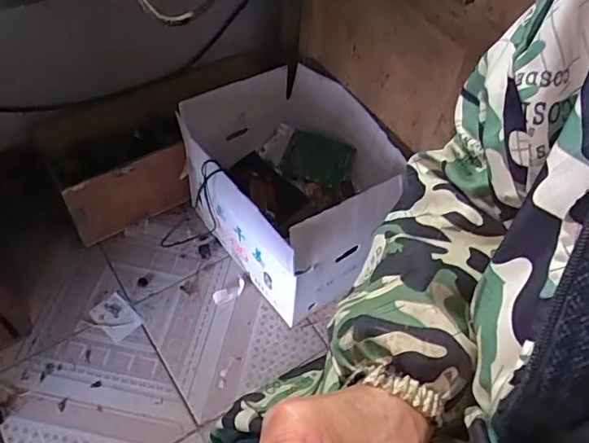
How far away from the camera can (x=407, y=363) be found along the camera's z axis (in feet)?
0.996

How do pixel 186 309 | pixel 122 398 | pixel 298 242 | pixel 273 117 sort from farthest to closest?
1. pixel 273 117
2. pixel 186 309
3. pixel 122 398
4. pixel 298 242

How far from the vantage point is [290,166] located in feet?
4.166

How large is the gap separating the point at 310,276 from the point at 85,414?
20.20 inches

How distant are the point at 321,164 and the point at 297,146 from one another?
0.310 ft

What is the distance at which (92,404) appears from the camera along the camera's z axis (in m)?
1.020

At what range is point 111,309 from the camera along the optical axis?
116.5 centimetres

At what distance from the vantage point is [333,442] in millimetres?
267

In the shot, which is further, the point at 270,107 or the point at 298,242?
the point at 270,107

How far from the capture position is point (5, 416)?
0.999 metres

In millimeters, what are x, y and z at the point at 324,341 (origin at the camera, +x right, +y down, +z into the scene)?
(65, 262, 1129)

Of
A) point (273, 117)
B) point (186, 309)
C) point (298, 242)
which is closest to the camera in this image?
point (298, 242)

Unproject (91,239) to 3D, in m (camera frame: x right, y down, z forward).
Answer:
(-0.512, 0.046, 1.305)

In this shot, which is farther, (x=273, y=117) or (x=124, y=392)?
(x=273, y=117)

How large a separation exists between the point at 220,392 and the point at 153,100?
813 millimetres

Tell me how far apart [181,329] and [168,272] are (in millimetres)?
159

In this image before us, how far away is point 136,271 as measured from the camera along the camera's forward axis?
1.239m

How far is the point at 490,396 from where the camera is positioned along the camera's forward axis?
0.937 ft

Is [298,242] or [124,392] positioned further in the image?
[124,392]

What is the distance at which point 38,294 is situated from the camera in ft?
3.761

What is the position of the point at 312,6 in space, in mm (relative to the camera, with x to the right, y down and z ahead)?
(37, -429, 1036)

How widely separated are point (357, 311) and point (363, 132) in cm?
84.6

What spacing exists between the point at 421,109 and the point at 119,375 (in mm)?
794
